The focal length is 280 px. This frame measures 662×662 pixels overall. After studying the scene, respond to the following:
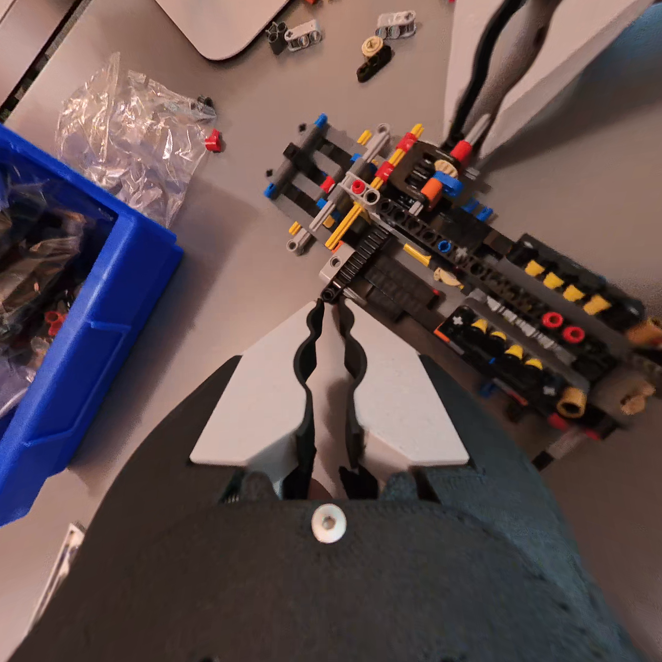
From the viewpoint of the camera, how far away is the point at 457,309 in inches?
4.79

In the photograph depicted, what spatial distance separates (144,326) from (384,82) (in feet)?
0.736

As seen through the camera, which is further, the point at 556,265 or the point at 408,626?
the point at 556,265

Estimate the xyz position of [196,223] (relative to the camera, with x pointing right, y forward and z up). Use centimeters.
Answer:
(-9.5, 19.7, 7.6)

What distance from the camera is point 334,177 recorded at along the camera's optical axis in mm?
161

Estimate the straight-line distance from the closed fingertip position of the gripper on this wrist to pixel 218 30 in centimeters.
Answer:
22.8

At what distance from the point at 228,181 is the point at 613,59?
21.8 cm

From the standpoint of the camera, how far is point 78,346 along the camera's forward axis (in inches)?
5.87

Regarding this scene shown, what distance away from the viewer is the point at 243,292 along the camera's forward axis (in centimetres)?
18.1

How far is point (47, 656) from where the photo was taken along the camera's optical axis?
0.126 feet

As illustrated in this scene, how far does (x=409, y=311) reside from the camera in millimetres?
141

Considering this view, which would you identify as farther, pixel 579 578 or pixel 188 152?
pixel 188 152

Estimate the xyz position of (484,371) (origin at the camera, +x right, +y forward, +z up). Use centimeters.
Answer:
(6.6, 12.0, -1.7)

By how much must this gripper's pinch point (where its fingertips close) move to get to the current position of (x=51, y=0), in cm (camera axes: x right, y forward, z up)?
(-27.5, 12.2, 31.0)

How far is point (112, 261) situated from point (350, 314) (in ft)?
0.417

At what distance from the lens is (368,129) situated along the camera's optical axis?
16.8cm

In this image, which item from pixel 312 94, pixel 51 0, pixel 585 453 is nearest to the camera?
pixel 585 453

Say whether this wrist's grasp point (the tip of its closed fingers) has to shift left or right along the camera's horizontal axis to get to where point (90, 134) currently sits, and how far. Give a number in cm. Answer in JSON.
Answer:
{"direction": "left", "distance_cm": 19.5}

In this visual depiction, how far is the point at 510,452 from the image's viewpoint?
0.213 ft

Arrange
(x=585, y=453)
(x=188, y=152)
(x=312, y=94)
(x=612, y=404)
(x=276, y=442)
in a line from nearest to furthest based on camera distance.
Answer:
(x=276, y=442), (x=612, y=404), (x=585, y=453), (x=312, y=94), (x=188, y=152)

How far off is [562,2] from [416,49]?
96 mm

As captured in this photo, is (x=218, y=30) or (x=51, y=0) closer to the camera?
(x=218, y=30)

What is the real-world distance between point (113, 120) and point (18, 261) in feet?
0.470

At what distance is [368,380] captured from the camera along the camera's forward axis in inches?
3.33

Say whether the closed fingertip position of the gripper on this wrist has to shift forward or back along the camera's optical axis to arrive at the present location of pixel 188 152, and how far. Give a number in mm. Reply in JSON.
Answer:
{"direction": "forward", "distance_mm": 51}

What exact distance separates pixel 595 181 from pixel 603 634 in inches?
6.72

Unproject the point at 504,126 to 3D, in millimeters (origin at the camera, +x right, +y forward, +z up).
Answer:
(75, 121, 89)
